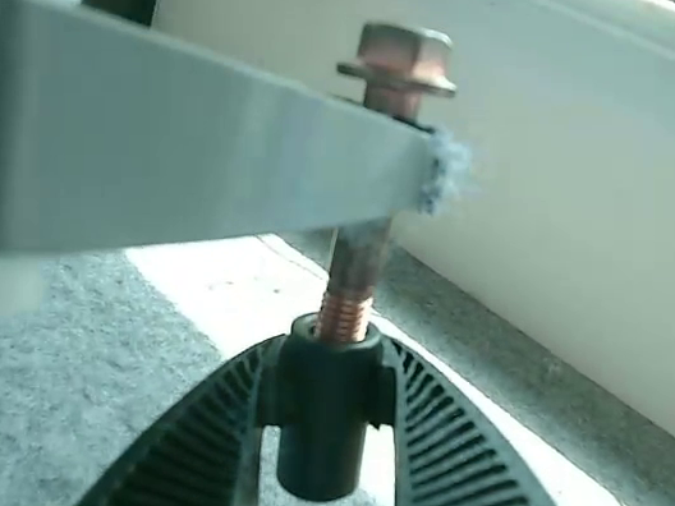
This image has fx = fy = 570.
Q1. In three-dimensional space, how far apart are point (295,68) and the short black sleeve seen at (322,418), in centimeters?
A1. ~53.3 cm.

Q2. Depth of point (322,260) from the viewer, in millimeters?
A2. ~475 mm.

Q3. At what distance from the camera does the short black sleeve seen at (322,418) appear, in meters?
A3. ~0.121 m.

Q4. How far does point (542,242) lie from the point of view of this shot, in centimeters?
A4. ~47.5 cm.

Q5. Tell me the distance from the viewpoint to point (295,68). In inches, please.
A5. ~23.7 in.

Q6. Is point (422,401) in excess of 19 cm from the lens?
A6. No.

